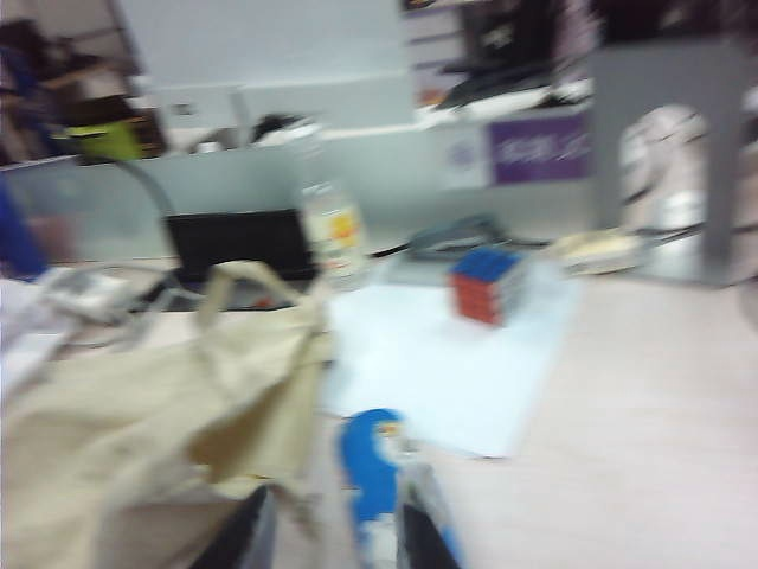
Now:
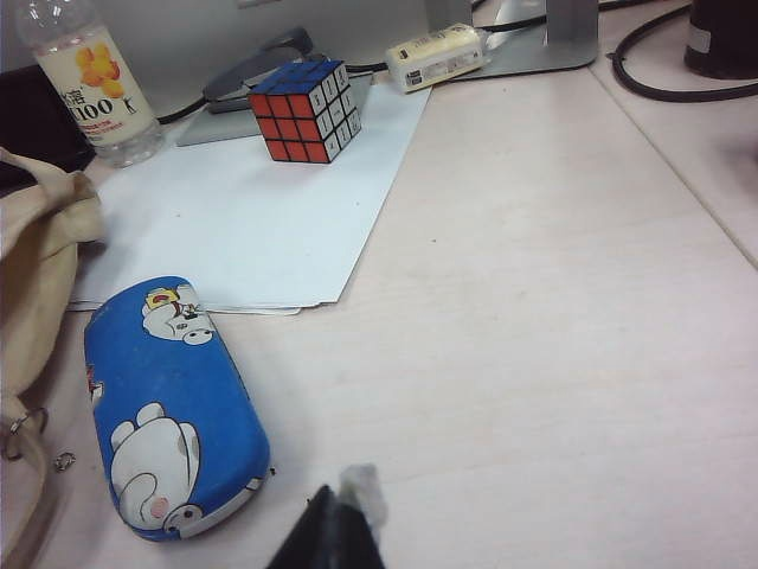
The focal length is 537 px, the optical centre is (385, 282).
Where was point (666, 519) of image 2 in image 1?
out of view
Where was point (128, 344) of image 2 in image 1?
[371, 462]
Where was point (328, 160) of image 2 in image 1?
[502, 326]
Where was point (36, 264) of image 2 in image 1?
[296, 375]
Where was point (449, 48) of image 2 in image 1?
[609, 251]
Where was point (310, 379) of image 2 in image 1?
[485, 516]
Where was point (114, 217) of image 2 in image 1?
[337, 337]
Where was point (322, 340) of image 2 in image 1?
[494, 487]
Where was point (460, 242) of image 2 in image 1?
[604, 431]
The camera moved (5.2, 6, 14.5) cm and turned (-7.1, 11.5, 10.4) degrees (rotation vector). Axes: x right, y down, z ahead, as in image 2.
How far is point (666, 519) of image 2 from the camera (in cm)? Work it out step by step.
Match in image 1: out of view, so can't triangulate
Depth by eye ≈ 18.2 cm
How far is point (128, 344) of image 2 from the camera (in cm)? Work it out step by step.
Match in image 1: (371, 462)
Lens distortion: small
Corrected for the turn = (371, 462) rotated by (7.1, -11.5, -10.4) degrees = (291, 403)
Disparity in x = 291 − 128 = 163 px
Pixels from centre = 291 − 385 = -94 px
Depth = (focal length × move right − pixels from centre × move ahead) ÷ disparity = (537 × 5.2 − (-94) × 14.5) ÷ 163 = (2792.4 − (-1363)) ÷ 163 = 4155.4 ÷ 163 = 25.5 cm
